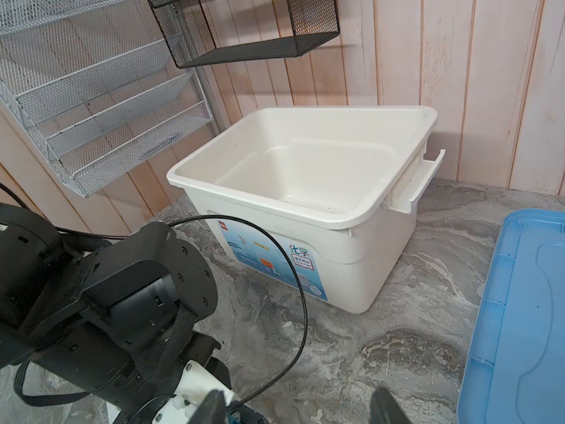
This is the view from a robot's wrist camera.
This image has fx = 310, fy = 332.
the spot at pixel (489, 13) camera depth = 407 millimetres.
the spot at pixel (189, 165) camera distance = 488 millimetres.
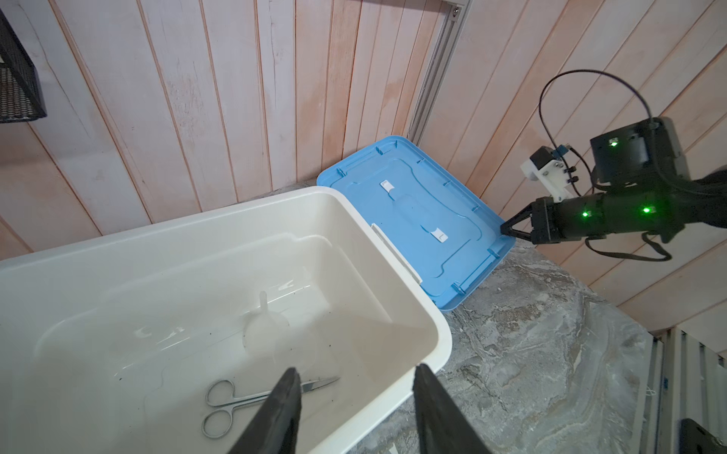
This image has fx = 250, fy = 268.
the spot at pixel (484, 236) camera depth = 469 millimetres.
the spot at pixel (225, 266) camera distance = 311 millimetres.
